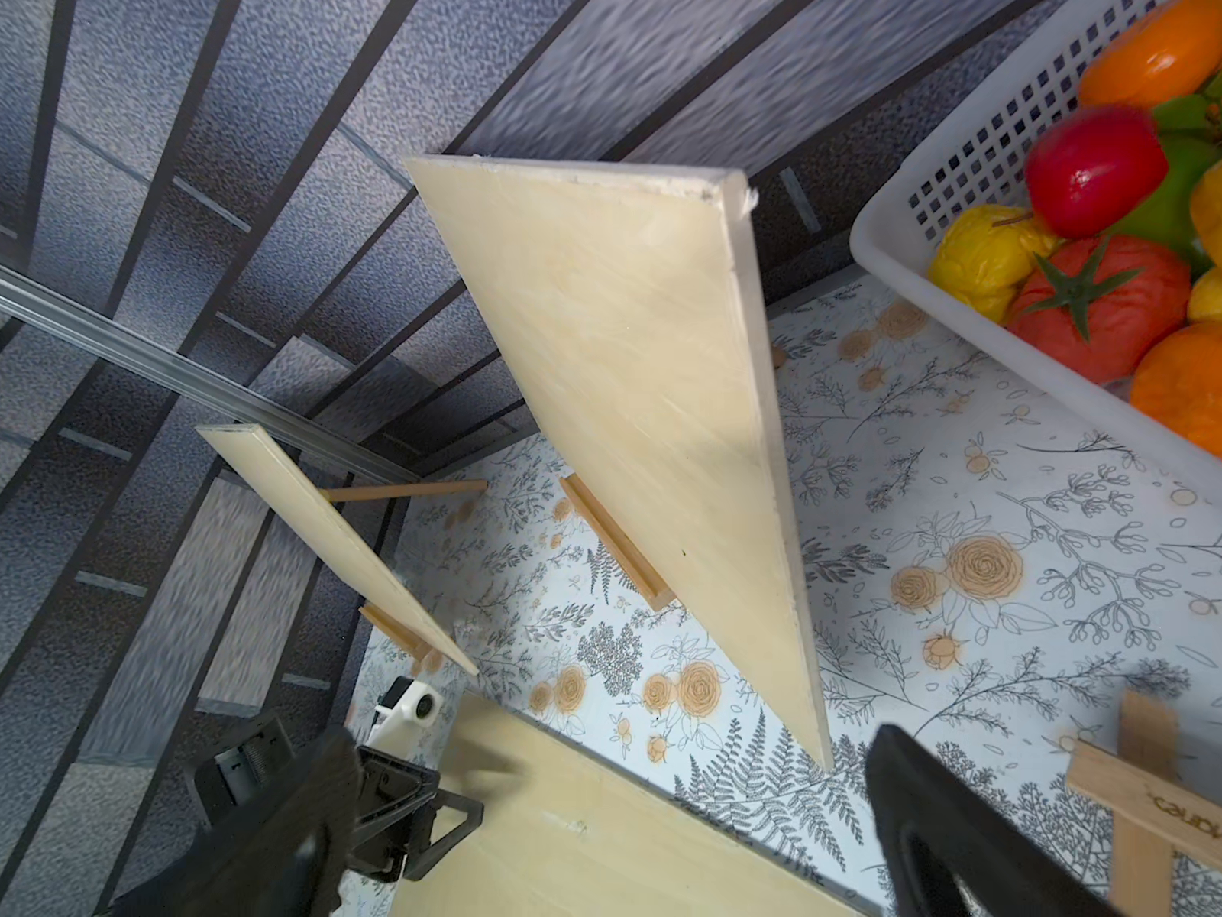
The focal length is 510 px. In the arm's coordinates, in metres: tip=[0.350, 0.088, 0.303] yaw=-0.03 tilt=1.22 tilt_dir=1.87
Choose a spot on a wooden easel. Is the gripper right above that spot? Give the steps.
Wooden easel: pixel (1168, 819)
Spot straight below the gripper: (967, 832)
Gap right in the image ≈ 0.081 m
Gap up in the image ≈ 0.001 m
Image right, in the arm's axes = (cos(yaw), sin(yaw)) = (cos(-0.03), sin(-0.03)) = (1.000, -0.030)
Image up, in the arm's axes = (-sin(yaw), cos(yaw)) = (0.030, 1.000)
Move = gap right × image right + gap up × image up = 0.081 × (1.000, -0.030) + 0.001 × (0.030, 1.000) = (0.081, -0.001) m
Goal = tip + move = (0.350, 0.088) + (0.081, -0.001) = (0.431, 0.087) m
Length of the move = √(0.081² + (-0.001)²) = 0.081 m
Lined up (within 0.02 m)? 0.081 ≥ 0.02, so no
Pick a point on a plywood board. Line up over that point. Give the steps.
Plywood board: pixel (603, 259)
Spot straight below the gripper: (967, 832)
Gap right in the image ≈ -0.001 m
Gap up in the image ≈ 0.142 m
Image right, in the arm's axes = (cos(yaw), sin(yaw)) = (cos(-0.03), sin(-0.03)) = (1.000, -0.030)
Image up, in the arm's axes = (-sin(yaw), cos(yaw)) = (0.030, 1.000)
Move = gap right × image right + gap up × image up = -0.001 × (1.000, -0.030) + 0.142 × (0.030, 1.000) = (0.003, 0.142) m
Goal = tip + move = (0.350, 0.088) + (0.003, 0.142) = (0.353, 0.230) m
Length of the move = √(0.003² + 0.142²) = 0.142 m
Lined up before moving (within 0.02 m)? 0.142 ≥ 0.02, so no
